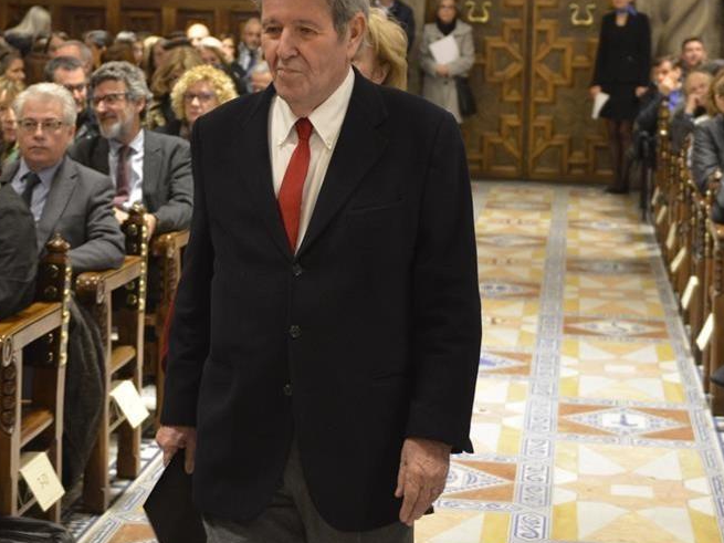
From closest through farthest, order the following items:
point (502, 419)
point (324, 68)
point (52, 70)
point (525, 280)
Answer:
point (324, 68) → point (502, 419) → point (52, 70) → point (525, 280)

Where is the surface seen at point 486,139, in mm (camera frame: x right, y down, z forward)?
(1282, -1350, 16829)

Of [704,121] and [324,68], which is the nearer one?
[324,68]

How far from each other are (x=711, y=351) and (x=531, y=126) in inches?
376

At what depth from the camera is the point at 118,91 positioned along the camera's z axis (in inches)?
277

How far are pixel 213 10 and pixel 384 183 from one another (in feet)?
44.5

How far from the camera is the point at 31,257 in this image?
16.6 ft

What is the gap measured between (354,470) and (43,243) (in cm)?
328

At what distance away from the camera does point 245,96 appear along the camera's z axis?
3.06 meters

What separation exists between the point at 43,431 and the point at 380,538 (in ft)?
8.64

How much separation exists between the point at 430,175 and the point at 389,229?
5.2 inches

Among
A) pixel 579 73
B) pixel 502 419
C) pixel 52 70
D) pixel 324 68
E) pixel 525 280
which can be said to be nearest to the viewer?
pixel 324 68

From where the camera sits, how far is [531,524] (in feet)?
18.7

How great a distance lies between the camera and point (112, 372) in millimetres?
5964

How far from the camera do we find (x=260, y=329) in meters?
2.83

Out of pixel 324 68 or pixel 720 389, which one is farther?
pixel 720 389

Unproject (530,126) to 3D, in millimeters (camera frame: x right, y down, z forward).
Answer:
(1715, -1478, 16739)

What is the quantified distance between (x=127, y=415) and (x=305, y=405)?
3239mm

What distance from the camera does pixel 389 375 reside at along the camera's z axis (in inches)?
111

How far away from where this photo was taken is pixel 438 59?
1610cm

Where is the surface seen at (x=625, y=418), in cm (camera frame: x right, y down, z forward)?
(116, 65, 726)

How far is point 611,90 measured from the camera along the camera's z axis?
15719mm
